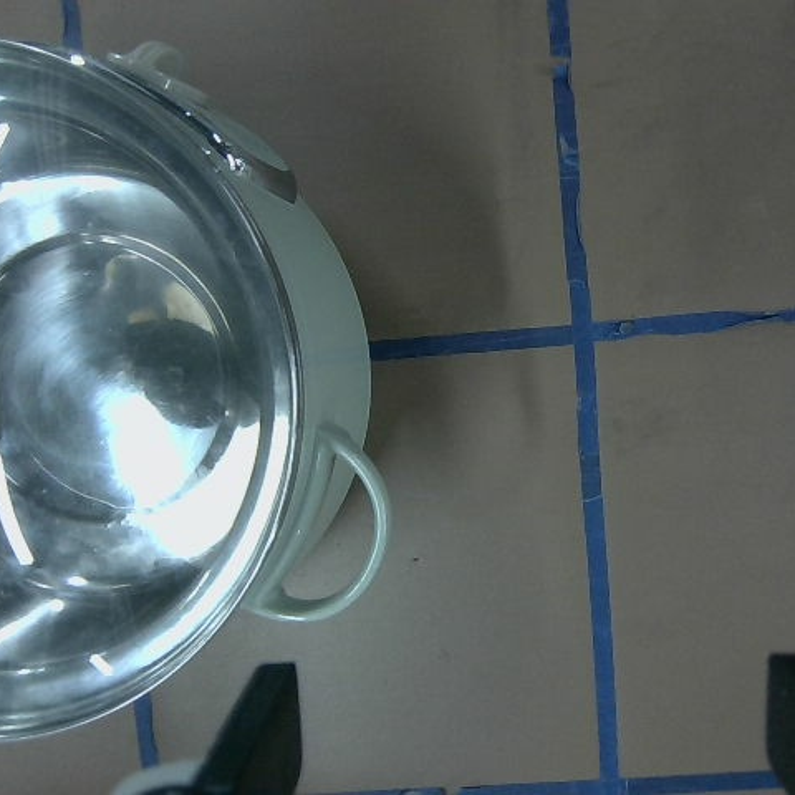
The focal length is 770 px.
whats the distance gripper tips -> the lid at (x=108, y=522)
Reply in plain English. 25.9cm, roughly.
